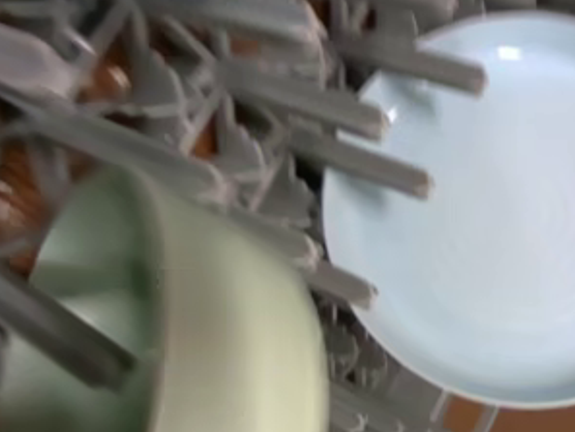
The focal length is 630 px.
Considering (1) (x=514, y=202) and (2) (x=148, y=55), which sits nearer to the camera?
(2) (x=148, y=55)

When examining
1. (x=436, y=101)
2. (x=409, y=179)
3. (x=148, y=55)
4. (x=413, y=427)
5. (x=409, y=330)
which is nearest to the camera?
(x=148, y=55)

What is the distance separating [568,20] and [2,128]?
0.805 feet

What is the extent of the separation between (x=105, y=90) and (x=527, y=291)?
7.86 inches

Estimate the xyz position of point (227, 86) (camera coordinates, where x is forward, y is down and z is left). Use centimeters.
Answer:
(26.1, -5.1, 2.2)

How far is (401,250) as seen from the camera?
303 mm

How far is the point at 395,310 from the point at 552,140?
117 mm

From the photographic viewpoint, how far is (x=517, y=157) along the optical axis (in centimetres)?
30.5

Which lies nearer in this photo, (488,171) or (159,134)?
(159,134)

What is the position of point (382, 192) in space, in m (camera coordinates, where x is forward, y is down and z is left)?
(0.308, -0.011, -0.047)

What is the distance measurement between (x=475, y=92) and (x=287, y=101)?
8.5 centimetres

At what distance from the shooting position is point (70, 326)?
182mm

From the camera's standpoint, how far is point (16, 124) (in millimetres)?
213

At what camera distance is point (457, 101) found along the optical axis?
312mm

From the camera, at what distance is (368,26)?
0.32 metres

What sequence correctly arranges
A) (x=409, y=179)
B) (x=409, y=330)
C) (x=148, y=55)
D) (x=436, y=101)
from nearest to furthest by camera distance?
(x=148, y=55) → (x=409, y=179) → (x=409, y=330) → (x=436, y=101)

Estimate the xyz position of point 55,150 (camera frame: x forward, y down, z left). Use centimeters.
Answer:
(22.3, -2.1, 7.4)

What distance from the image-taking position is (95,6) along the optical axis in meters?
0.22

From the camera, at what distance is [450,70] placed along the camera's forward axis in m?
0.28

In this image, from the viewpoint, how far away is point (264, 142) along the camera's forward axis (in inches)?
11.69

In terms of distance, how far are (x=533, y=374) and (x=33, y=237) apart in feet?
0.69

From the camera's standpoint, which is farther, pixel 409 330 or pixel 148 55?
pixel 409 330

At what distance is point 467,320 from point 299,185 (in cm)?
10.5
